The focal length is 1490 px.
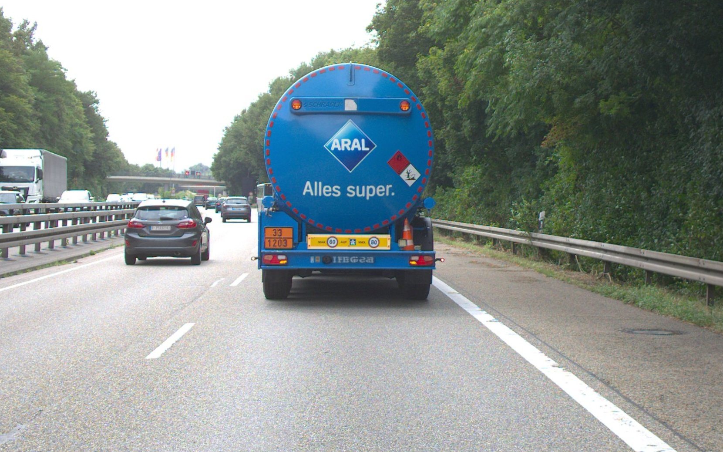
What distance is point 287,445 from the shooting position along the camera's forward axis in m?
9.27

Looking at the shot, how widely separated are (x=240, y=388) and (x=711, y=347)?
592cm

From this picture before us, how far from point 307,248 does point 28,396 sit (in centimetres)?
867

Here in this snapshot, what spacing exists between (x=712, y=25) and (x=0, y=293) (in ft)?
41.5

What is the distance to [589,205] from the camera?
4272 centimetres

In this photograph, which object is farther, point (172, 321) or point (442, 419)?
point (172, 321)

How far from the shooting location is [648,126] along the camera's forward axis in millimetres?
37483

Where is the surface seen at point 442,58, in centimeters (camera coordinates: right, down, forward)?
(313, -649, 5810)

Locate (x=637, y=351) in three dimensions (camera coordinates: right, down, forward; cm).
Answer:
(281, 127, 1518)

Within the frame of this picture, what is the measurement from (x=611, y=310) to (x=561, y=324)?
2.89 m

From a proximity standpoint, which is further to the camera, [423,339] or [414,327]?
[414,327]

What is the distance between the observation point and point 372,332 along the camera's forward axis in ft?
56.3

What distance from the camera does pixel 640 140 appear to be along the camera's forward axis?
38.1m

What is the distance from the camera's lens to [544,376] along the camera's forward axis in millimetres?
12898

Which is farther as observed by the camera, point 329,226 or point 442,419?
point 329,226

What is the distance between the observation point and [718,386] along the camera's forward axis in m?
12.4

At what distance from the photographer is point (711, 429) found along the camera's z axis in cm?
1003

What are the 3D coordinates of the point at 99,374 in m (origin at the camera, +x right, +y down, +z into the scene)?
(-2.24, 1.26, 12.78)

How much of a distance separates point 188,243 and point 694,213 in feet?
35.4

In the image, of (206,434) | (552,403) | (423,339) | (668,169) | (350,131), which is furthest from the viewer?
(668,169)

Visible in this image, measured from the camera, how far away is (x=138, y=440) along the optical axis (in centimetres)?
938

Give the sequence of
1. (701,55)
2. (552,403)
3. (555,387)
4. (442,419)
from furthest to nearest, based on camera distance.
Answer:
(701,55), (555,387), (552,403), (442,419)

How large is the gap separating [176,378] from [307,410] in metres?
2.24
